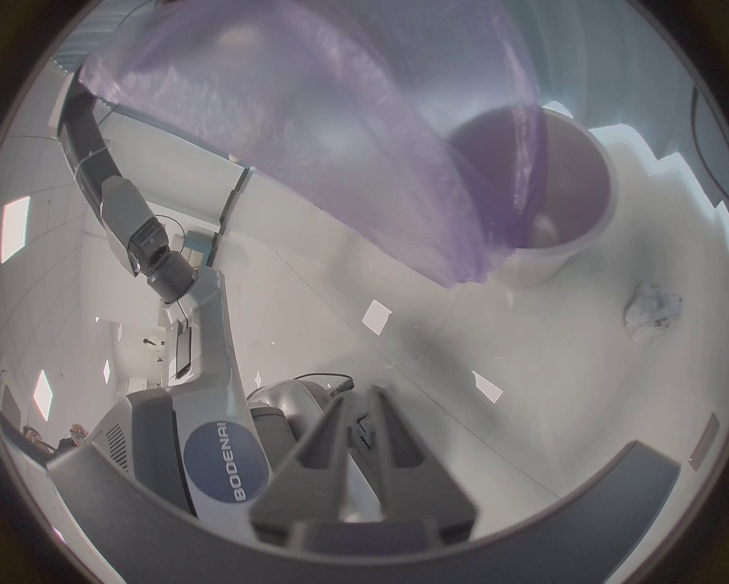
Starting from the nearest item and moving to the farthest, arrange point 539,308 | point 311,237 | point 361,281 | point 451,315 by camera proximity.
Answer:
1. point 539,308
2. point 451,315
3. point 361,281
4. point 311,237

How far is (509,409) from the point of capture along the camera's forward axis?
28.4cm

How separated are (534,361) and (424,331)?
238 mm

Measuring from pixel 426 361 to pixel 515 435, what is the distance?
24.3 cm

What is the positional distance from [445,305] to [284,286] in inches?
30.56

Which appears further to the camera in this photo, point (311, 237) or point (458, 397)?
point (311, 237)

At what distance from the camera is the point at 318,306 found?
708 millimetres

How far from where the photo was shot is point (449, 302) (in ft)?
1.354

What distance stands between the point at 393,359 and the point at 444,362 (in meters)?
0.128

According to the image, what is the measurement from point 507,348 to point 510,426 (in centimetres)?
15.3

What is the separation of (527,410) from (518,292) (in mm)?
226

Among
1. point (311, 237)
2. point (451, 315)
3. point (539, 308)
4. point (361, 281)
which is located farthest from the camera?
point (311, 237)

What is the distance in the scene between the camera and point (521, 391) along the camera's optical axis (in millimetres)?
280

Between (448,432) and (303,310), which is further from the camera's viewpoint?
(303,310)

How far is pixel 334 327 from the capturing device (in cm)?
62.9

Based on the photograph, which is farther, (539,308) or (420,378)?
(420,378)

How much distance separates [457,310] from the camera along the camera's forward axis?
40.0 centimetres

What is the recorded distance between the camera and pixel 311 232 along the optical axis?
0.883 m

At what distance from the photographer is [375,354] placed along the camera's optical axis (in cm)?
50.5

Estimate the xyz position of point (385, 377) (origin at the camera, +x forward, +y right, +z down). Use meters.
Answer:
(0.470, 0.055, 0.213)

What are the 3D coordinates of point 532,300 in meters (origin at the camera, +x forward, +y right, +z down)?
(0.305, 0.322, 0.017)

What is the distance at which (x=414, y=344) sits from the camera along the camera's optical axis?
0.445 m

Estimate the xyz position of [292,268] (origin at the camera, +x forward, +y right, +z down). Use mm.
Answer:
(927, -352, -115)
